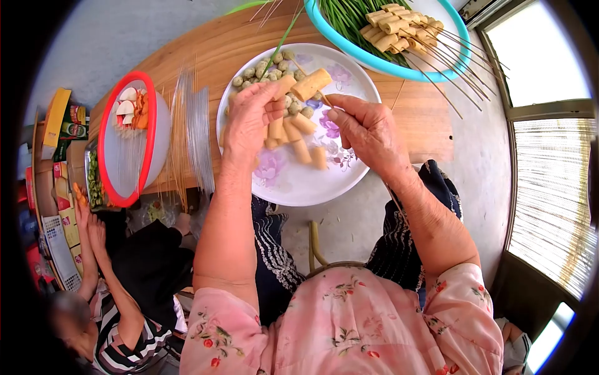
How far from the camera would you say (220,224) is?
220mm

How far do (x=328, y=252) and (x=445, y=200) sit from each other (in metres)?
0.554

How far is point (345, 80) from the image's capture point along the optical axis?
1.208 ft

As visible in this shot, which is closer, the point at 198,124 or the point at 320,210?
the point at 198,124

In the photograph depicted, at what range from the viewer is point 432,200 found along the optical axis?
20.7 centimetres

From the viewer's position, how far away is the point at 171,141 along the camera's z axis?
40.8 centimetres

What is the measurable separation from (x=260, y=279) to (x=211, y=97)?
423 mm

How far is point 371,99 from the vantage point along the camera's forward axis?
36.0 centimetres

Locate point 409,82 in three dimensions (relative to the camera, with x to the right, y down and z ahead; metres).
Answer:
(0.230, -0.237, 0.359)

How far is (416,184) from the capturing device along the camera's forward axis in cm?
19.9

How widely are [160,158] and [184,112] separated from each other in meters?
0.146

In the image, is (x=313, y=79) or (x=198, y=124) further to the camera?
(x=198, y=124)

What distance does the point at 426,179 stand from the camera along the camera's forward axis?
0.334 meters

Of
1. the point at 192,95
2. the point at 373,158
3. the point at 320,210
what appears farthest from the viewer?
the point at 320,210

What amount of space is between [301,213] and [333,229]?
5.55 inches

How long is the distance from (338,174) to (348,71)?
0.229m

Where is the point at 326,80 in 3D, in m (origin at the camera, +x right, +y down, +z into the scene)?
(0.019, -0.127, 0.212)

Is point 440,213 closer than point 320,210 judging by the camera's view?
Yes

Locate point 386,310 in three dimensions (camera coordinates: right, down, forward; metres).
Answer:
(0.105, 0.175, 0.208)

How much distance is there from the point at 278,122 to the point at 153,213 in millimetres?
920

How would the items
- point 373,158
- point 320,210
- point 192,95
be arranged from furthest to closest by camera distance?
point 320,210 → point 192,95 → point 373,158

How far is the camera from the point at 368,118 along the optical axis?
19.0 cm

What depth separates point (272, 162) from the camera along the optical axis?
400 mm
